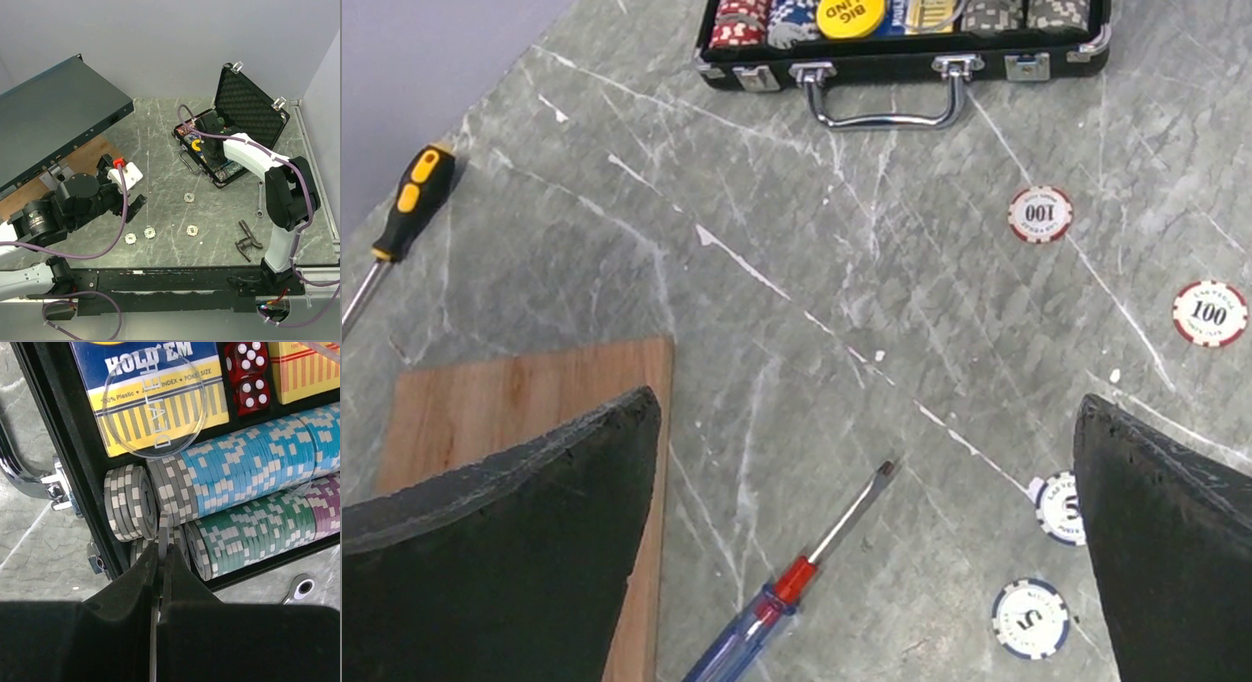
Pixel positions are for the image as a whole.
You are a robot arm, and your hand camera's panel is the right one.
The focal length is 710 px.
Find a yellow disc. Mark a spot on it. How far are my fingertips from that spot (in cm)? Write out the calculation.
Where the fingertips would meet: pixel (865, 405), depth ≈ 14.9 cm
Yellow disc: pixel (849, 6), depth ≈ 49.8 cm
Forward = object depth - fingertip depth = 49.8 - 14.9 = 34.9 cm
Right of the fingertips ≈ -2.6 cm
Down from the fingertips ≈ -24.1 cm
Total distance = sqrt(forward^2 + right^2 + down^2) = sqrt(34.9^2 + (-2.6)^2 + (-24.1)^2) = 42.5 cm
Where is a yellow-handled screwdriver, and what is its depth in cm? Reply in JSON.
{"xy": [395, 236], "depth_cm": 56.2}
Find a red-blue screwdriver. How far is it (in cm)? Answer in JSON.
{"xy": [784, 596], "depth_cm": 39.6}
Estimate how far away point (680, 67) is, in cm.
57.1
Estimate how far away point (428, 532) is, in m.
0.076
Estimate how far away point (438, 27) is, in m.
0.565
